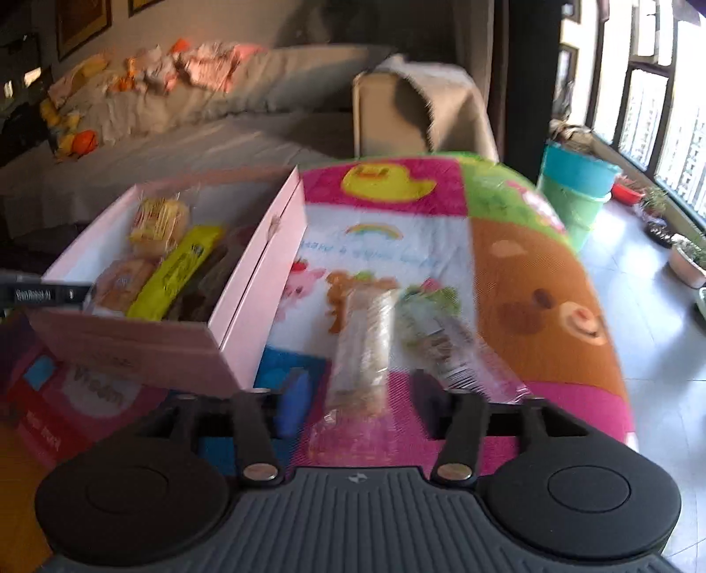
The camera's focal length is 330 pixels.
the box near x=247, y=282 distance to camera:
189 mm.
pixel x=586, y=113 z distance from camera:
2458 mm.
closest between pixel x=456, y=342 and pixel x=104, y=201:
Pixel x=456, y=342.
